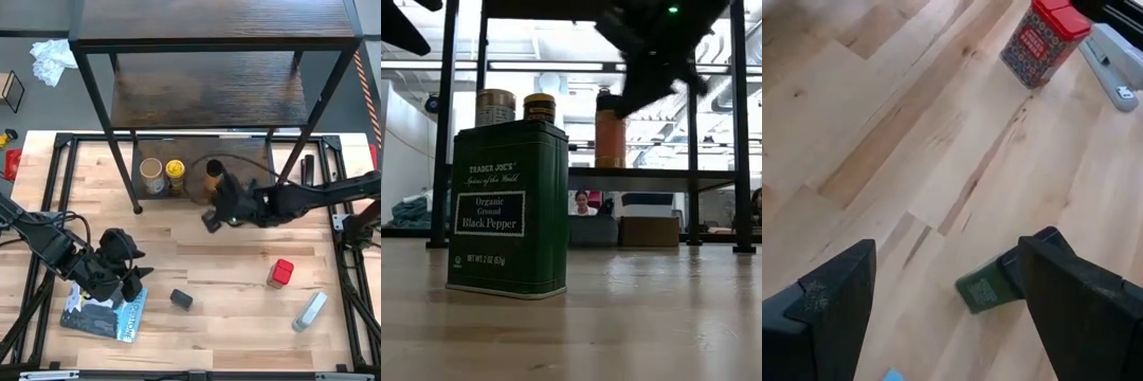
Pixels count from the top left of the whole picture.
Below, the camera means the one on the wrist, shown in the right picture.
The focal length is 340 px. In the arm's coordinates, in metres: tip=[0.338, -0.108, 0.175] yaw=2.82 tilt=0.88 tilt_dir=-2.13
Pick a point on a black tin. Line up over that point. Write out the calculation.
Black tin: pixel (986, 288)
Going straight down, the gripper lands at: (861, 326)
Gap right in the image ≈ 0.082 m
Gap up in the image ≈ 0.022 m
Image right, in the arm's axes = (cos(yaw), sin(yaw)) = (cos(2.82), sin(2.82)) = (-0.949, 0.316)
Image up, in the arm's axes = (-sin(yaw), cos(yaw)) = (-0.316, -0.949)
Move = gap right × image right + gap up × image up = 0.082 × (-0.949, 0.316) + 0.022 × (-0.316, -0.949) = (-0.085, 0.005) m
Target = tip + move = (0.338, -0.108) + (-0.085, 0.005) = (0.253, -0.103) m
Distance to move = √((-0.085)² + 0.005²) = 0.085 m
Lined up to begin with (within 0.02 m)? 0.085 ≥ 0.02, so no
